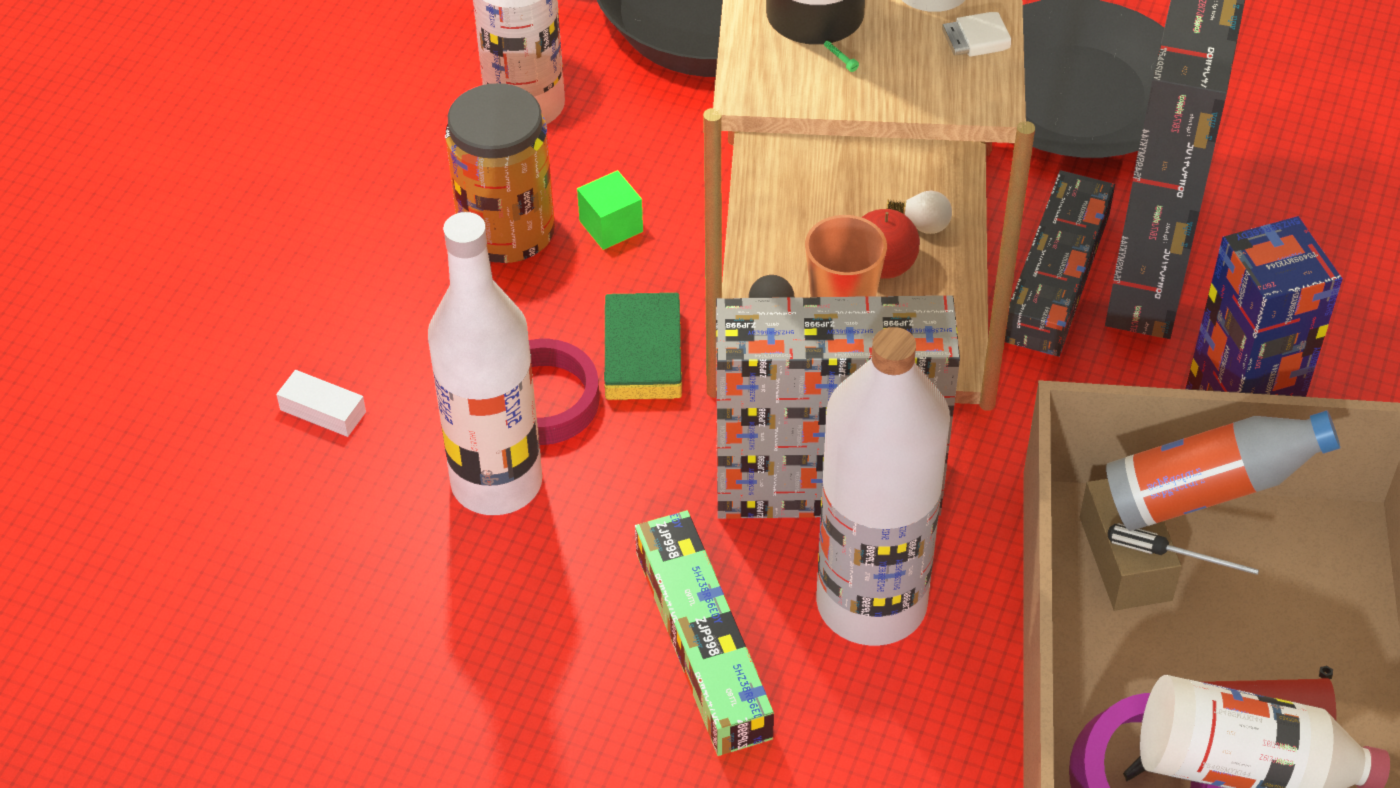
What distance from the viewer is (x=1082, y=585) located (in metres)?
1.830

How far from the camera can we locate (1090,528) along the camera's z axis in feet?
6.050

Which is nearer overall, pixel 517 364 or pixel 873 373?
pixel 873 373

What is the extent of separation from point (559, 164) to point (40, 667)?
2.181 ft

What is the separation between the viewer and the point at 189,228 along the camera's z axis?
208.8 centimetres

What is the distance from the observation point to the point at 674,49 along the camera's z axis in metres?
2.226

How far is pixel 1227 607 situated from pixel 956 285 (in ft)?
1.248

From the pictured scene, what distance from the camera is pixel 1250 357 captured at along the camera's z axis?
181.3 cm

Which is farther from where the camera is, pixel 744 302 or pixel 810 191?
pixel 810 191

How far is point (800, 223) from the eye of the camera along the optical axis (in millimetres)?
2063

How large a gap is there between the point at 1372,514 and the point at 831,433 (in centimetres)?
51.3

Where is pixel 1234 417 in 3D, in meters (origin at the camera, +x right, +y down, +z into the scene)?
(0.419, 0.018, 1.812)

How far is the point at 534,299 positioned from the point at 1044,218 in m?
0.454

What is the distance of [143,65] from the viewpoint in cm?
222.4

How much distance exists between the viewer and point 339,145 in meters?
2.153

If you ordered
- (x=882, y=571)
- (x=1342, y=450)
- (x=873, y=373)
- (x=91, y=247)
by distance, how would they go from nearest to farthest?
1. (x=873, y=373)
2. (x=882, y=571)
3. (x=1342, y=450)
4. (x=91, y=247)

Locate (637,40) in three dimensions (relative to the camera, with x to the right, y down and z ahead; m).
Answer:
(-0.059, -0.332, 2.174)
